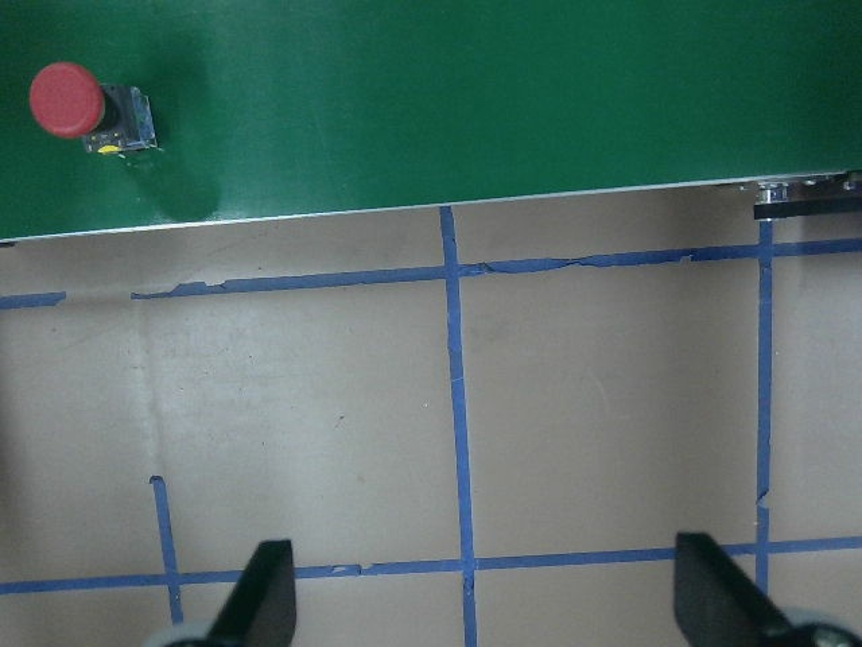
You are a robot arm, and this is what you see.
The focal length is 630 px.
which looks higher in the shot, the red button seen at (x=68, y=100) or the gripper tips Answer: In the shot, the red button seen at (x=68, y=100) appears higher than the gripper tips.
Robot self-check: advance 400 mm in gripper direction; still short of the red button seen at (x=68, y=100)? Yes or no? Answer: no
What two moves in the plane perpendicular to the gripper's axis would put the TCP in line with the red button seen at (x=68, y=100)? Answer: It's 21.1 cm left and 15.8 cm up.
